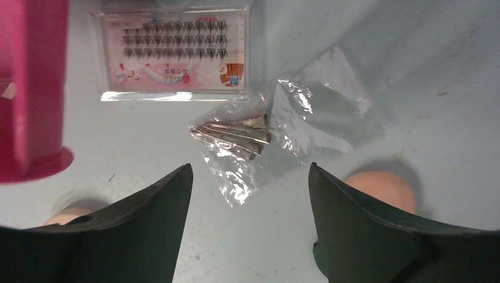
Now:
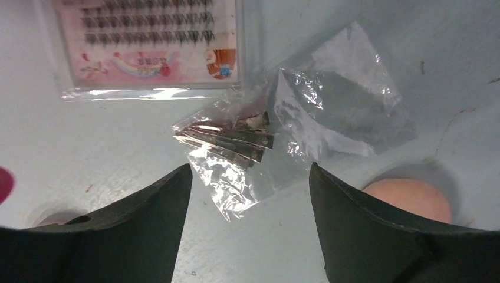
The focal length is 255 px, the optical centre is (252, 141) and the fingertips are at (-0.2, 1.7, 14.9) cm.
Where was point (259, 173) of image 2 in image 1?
[259, 165]
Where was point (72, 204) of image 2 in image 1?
[95, 192]
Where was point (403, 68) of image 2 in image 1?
[373, 82]
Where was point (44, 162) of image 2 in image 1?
[75, 153]
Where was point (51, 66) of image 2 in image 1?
[96, 73]
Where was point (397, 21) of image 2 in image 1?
[367, 47]
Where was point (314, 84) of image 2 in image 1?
[304, 92]
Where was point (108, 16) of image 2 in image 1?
[144, 36]
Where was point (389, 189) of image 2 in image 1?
[365, 179]
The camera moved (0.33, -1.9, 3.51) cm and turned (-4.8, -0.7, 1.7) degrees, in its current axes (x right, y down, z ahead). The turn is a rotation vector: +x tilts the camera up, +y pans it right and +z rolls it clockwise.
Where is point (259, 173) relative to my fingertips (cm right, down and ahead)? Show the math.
Match in image 1: (259, 165)
Lens distortion: small
Without the rotation = (259, 165) rotated by (4.8, 0.7, -1.7) degrees = (262, 143)
Disparity in y = 143 - 173 = -30 px
Pixels from centre = 143 - 141 = 2 px
Depth = (focal length * move down - pixels from centre * move ahead) / disparity = (255 * (-1.9) - 2 * 3.51) / (-30) = (-484.5 - 7.02) / (-30) = -491.52 / (-30) = 16.4 cm
Right of the camera = (x - centre x) * depth / focal length = (259 - 252) * 16.4 / 255 = 0.5 cm
Down from the camera = (y - centre y) * depth / focal length = (173 - 141) * 16.4 / 255 = 2.1 cm
Offset = (right, down, depth) - fingertips = (0.5, 2.1, 16.4) - (-0.2, 1.7, 14.9) = (0.7, 0.4, 1.5) cm
Between the fingers? maybe
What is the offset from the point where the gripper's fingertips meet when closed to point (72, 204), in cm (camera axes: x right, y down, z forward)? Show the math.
Match in image 1: (95, 192)
Lens distortion: small
Without the rotation = (95, 192) rotated by (4.8, 0.7, -1.7) degrees = (103, 174)
Disparity in x = 103 - 72 = 31 px
Pixels from centre = 103 - 252 = -149 px
Depth = (focal length * move right - pixels from centre * move ahead) / disparity = (255 * 0.33 - (-149) * 3.51) / 31 = (84.15 - (-522.99)) / 31 = 607.14 / 31 = 19.6 cm
Right of the camera: about -14.0 cm
Down from the camera: about 4.9 cm
Offset = (right, down, depth) - fingertips = (-14.0, 4.9, 19.6) - (-0.2, 1.7, 14.9) = (-13.8, 3.2, 4.7) cm
Between the fingers? no
